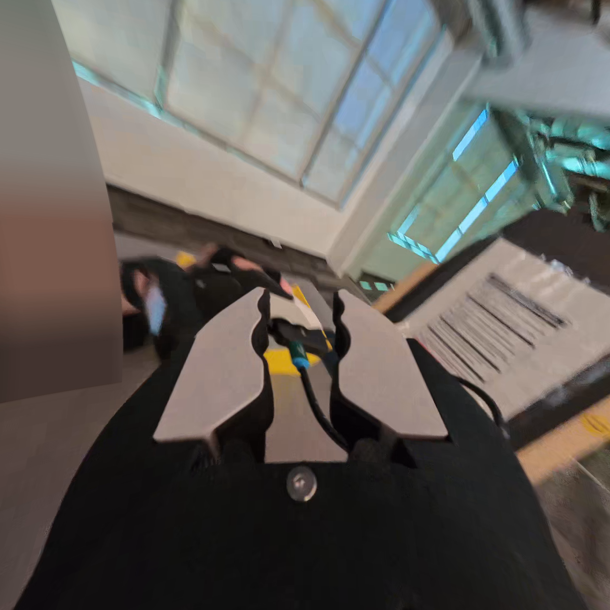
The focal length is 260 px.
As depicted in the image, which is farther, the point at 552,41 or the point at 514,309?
the point at 552,41

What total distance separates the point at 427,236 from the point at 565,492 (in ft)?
12.901

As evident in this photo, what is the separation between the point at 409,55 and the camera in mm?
2731

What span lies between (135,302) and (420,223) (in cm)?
500.2

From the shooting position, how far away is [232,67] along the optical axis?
7.216ft

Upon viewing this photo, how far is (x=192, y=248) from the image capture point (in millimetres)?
2246

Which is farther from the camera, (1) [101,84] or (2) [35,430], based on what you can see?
(1) [101,84]

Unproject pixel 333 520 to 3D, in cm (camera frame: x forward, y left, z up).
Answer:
(4.5, -0.5, -3.8)

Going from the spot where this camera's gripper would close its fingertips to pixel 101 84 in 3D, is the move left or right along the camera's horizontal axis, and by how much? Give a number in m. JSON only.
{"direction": "left", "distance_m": 1.506}

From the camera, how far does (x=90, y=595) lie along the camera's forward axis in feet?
0.124

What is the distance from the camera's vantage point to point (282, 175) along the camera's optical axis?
296.0 centimetres

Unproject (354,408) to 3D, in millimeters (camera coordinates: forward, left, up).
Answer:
(69, -13, -28)

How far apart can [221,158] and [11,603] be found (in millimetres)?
2931

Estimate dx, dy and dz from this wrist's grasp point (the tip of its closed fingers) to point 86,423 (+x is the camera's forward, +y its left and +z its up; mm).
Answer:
(163, 262, -149)

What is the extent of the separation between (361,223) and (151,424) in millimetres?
3748

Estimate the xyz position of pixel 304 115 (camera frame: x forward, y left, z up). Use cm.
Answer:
(267.2, 0.8, 197.9)

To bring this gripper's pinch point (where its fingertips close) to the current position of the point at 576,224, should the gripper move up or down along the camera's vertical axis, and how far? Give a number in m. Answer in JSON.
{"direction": "up", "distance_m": 0.138}

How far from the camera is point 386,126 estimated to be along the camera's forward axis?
3.108m

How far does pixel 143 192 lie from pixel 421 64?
3249mm

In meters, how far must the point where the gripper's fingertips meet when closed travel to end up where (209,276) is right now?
0.126

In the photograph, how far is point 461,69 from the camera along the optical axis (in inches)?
106.42

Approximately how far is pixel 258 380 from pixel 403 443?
0.042 meters

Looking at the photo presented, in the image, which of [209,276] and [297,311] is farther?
[297,311]

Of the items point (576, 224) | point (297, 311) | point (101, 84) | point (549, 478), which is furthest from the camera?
point (549, 478)

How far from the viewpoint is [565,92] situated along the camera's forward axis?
7.007 ft

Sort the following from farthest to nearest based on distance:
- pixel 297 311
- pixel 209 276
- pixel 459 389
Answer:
pixel 297 311 → pixel 209 276 → pixel 459 389

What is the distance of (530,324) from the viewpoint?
0.378 m
